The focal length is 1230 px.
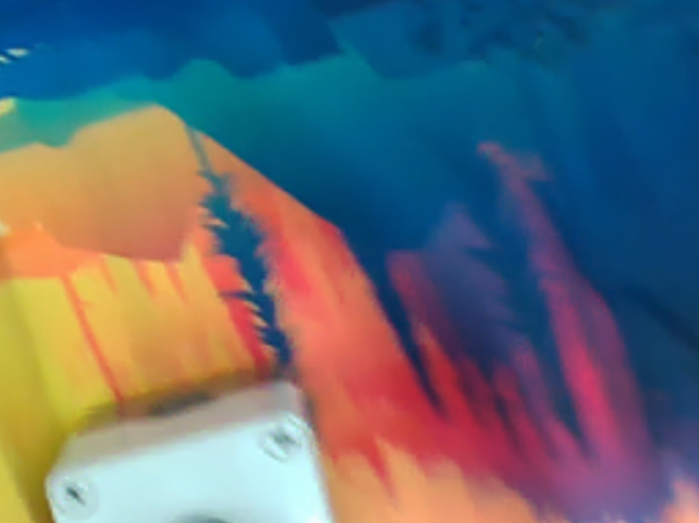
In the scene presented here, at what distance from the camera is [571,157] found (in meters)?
0.415

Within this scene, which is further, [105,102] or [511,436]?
[511,436]

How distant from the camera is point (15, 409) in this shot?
1.341ft

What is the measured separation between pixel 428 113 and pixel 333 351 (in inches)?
3.34

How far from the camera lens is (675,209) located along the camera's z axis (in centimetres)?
42.1

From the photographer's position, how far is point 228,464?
0.338 m

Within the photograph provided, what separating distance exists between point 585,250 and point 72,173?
0.171 m

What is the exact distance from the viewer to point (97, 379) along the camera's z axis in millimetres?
412

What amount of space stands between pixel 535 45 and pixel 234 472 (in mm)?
172

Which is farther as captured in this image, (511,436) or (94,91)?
(511,436)

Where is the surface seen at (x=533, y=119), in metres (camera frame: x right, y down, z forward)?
(0.059, -0.046, 0.412)

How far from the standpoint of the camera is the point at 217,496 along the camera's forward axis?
339 millimetres

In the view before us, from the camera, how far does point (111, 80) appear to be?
398 mm

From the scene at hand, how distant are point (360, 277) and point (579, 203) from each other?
7.5cm

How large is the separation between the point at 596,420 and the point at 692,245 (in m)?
0.066

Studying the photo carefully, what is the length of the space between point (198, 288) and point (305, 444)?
0.090 meters

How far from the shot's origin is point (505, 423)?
1.395 feet

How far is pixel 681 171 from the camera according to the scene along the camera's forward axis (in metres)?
0.420

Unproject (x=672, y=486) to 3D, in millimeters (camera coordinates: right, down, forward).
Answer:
(109, 77, 433)

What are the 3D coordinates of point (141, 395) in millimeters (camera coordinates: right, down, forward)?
(-71, 46, 414)
